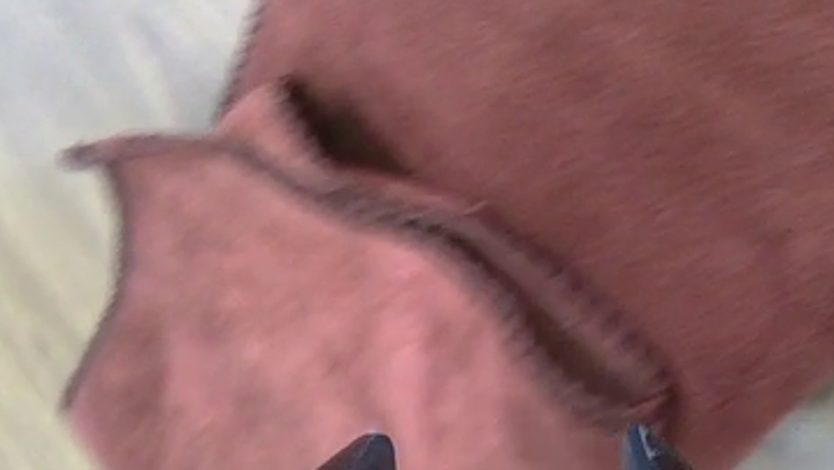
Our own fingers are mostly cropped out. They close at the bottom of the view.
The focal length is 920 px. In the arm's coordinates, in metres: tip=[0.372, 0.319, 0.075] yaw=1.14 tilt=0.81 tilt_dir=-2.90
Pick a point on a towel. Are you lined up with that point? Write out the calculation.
Towel: at (489, 292)
Spot straight below the gripper: (578, 410)
Error right in the picture ≈ -0.021 m
Error up in the picture ≈ 0.020 m
Picture right, in the arm's axes = (cos(yaw), sin(yaw)) = (cos(1.14), sin(1.14)) = (0.418, 0.909)
Picture up, in the arm's axes = (-sin(yaw), cos(yaw)) = (-0.909, 0.418)
Move = error right × picture right + error up × picture up = -0.021 × (0.418, 0.909) + 0.020 × (-0.909, 0.418) = (-0.027, -0.011) m
Target = tip + move = (0.372, 0.319) + (-0.027, -0.011) = (0.345, 0.308) m
Length of the move = √((-0.027)² + (-0.011)²) = 0.029 m
Lined up (within 0.02 m)? 0.029 ≥ 0.02, so no
